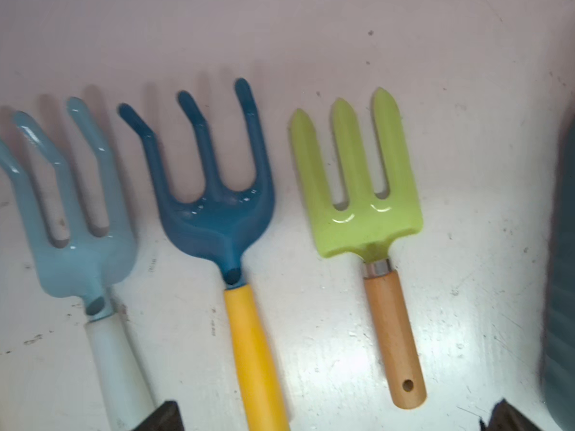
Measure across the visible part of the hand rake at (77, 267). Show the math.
Real span ≈ 6.2 cm
Opposite edges: (40, 284), (135, 242)
Apparent span = sqrt((135 - 40)^2 + (284 - 242)^2) = 104 px
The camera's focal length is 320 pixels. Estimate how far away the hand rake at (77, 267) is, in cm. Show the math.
Depth = focal length * real span / apparent span = 320 * 6.2 / 104 = 19.1 cm
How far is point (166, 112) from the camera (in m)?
0.197
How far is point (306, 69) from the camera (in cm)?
20.0
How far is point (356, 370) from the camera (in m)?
0.222
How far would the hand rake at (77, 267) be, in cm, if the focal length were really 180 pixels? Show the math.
Depth = focal length * real span / apparent span = 180 * 6.2 / 104 = 10.7 cm
